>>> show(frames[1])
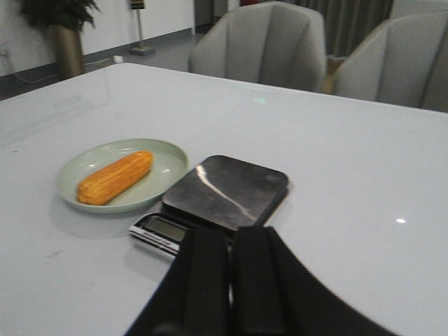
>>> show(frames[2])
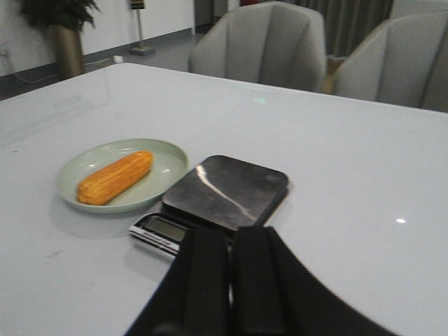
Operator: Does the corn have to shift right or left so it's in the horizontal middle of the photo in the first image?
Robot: right
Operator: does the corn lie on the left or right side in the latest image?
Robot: left
